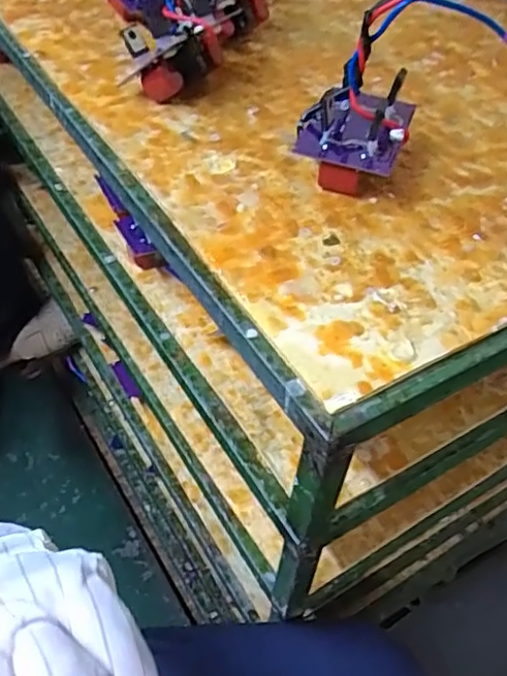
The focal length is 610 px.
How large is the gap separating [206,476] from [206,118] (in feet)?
1.001

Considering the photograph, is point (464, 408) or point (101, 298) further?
point (101, 298)

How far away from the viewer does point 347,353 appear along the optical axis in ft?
1.053

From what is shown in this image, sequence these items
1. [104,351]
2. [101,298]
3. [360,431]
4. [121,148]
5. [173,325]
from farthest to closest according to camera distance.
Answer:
[104,351] > [101,298] > [173,325] > [121,148] > [360,431]

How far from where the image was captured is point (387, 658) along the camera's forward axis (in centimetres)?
45.3

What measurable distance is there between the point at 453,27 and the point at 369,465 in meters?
0.467

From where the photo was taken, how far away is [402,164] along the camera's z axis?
442 mm

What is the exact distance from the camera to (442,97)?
1.707ft

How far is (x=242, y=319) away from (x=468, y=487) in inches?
12.56

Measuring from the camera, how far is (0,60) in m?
0.822

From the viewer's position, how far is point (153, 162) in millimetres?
433

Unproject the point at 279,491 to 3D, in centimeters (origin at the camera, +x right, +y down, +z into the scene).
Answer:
(1.8, 10.5, 41.1)

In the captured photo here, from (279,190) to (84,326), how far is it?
0.471 metres

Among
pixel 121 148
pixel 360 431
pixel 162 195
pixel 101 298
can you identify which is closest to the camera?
pixel 360 431

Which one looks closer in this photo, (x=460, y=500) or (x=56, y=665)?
(x=56, y=665)

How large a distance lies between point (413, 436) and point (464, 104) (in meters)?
0.285

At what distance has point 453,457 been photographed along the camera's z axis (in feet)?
1.428

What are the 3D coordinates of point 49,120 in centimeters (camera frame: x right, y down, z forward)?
(-23.5, -25.0, 70.7)

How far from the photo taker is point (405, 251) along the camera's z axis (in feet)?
1.234

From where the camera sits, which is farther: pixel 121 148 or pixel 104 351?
pixel 104 351

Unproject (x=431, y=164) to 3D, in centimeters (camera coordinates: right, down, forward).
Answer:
(13.0, -12.7, 44.6)

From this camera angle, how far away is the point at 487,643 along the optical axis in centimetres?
101.9

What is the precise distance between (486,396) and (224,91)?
326mm
